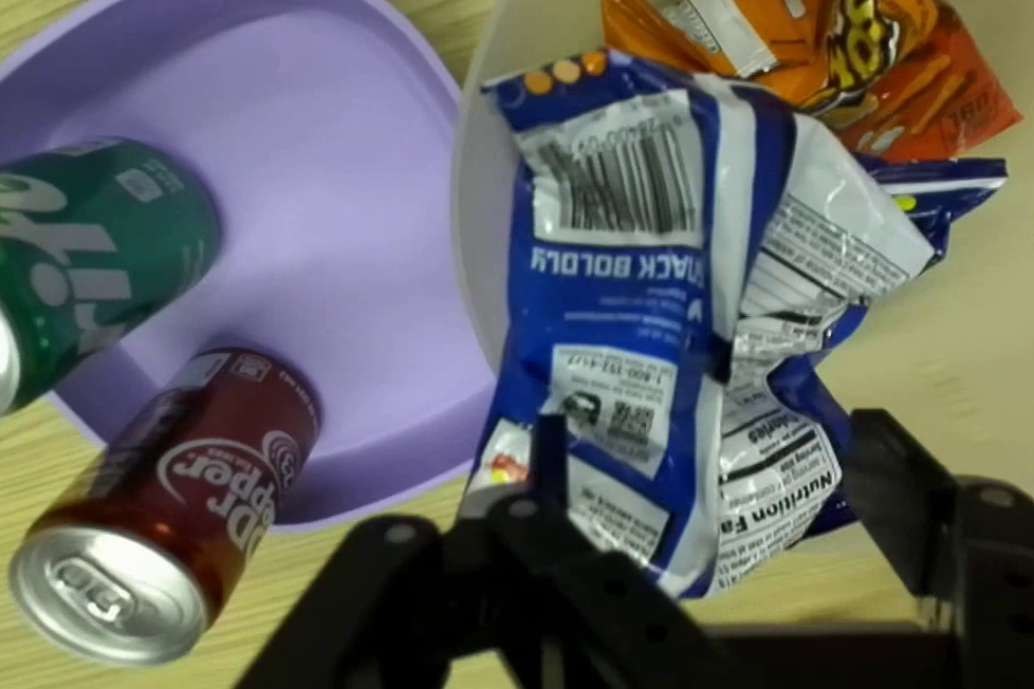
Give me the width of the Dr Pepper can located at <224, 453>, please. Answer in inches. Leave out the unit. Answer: 2
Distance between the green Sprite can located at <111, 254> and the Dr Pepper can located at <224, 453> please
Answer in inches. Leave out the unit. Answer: 3
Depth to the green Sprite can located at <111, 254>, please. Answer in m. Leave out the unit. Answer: 0.21
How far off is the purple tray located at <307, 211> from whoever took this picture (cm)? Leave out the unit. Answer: 27
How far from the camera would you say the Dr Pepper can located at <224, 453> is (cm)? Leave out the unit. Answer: 24
